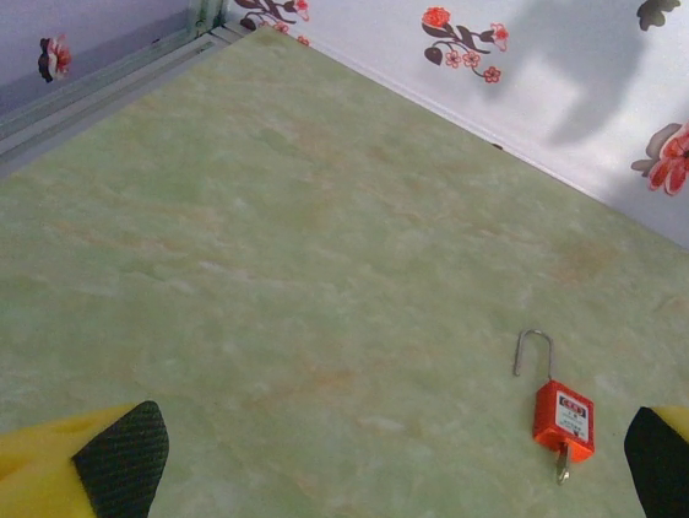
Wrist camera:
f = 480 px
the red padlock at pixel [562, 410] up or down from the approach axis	down
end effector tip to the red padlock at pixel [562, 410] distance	12 inches
